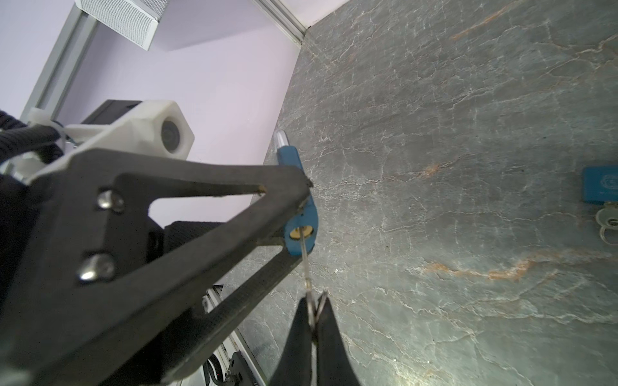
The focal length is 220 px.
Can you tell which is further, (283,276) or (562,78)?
(562,78)

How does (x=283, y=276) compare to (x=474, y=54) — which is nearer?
(x=283, y=276)

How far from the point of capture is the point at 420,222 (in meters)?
0.243

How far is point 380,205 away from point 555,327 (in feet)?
0.559

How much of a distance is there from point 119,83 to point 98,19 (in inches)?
3.80

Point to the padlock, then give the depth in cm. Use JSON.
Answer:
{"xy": [303, 222], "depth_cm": 9.1}

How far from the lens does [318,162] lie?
402mm

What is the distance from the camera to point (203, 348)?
0.089 m

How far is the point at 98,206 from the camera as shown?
0.214 feet

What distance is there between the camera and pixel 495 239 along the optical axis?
19.3 centimetres

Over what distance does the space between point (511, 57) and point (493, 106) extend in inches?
2.08

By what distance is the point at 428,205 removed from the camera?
24.2cm

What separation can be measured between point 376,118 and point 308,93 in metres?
0.222

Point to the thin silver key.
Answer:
(304, 259)

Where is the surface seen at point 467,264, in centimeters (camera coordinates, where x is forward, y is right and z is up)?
(20.2, 14.4, -6.9)

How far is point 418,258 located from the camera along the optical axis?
23.4 cm

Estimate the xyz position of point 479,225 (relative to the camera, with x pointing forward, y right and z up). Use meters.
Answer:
(0.204, 0.157, -0.035)

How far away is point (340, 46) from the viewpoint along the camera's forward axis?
0.459 metres
